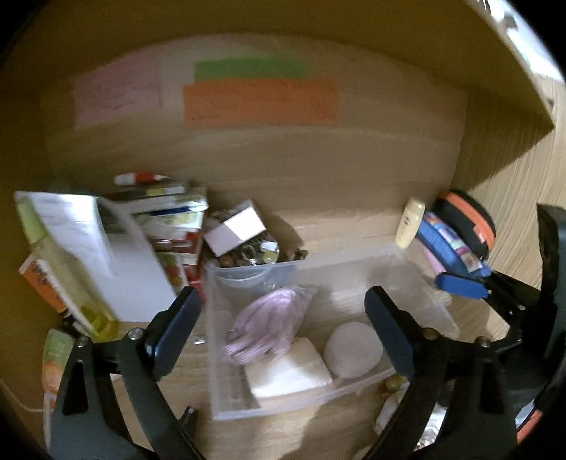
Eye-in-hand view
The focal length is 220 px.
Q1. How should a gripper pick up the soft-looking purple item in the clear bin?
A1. Gently, with a light pinch

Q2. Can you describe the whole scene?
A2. A clear plastic bin with a few purple and white items sits on a wooden surface, with black gripper fingers in front of it. Papers, bottles and other small items are crowded around the bin. Pink, green and orange paper pieces are on the wooden wall behind.

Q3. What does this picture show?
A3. A black robotic gripper reaches toward a clear plastic bin holding a purple item and white objects on a cluttered wooden surface.

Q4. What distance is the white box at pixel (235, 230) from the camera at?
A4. About 25.5 cm

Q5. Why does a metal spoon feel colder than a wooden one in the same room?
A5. Metal conducts heat away from your hand faster than wood does.

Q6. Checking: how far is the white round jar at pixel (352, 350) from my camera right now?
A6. About 19.7 cm

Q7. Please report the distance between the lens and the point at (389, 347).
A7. About 7.6 cm

